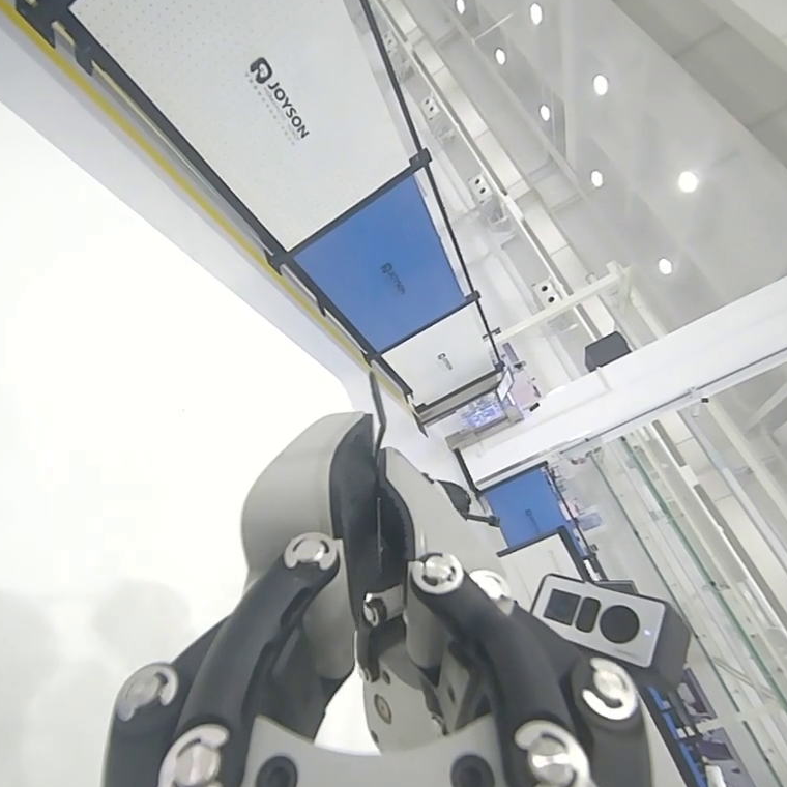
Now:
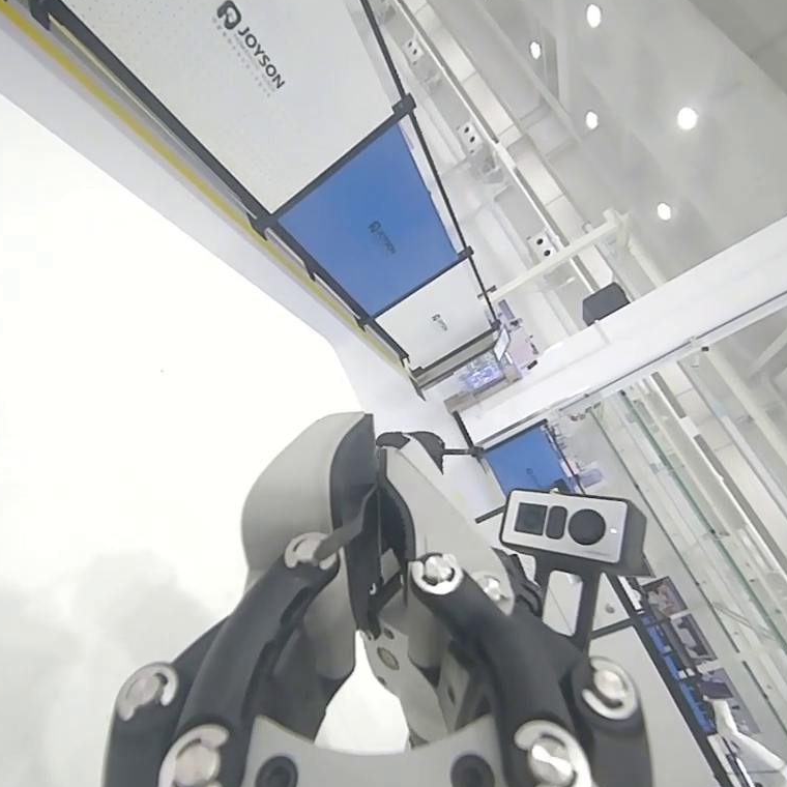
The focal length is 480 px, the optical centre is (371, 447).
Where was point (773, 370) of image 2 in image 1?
[771, 423]
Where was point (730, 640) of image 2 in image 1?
[730, 698]
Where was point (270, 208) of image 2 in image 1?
[287, 246]
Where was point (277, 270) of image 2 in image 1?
[289, 305]
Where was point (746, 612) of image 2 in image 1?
[746, 669]
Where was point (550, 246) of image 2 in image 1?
[554, 294]
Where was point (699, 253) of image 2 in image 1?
[699, 308]
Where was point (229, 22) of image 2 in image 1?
[260, 76]
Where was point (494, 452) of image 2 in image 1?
[494, 491]
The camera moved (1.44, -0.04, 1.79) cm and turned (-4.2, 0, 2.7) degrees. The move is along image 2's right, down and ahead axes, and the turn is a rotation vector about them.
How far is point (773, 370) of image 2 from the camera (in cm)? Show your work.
Match in image 1: (771, 423)
Lens distortion: too large to triangulate
Depth by eye ≈ 402.0 cm
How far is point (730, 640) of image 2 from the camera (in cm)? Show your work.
Match in image 1: (730, 698)
Lens distortion: too large to triangulate
Depth by eye ≈ 461.4 cm
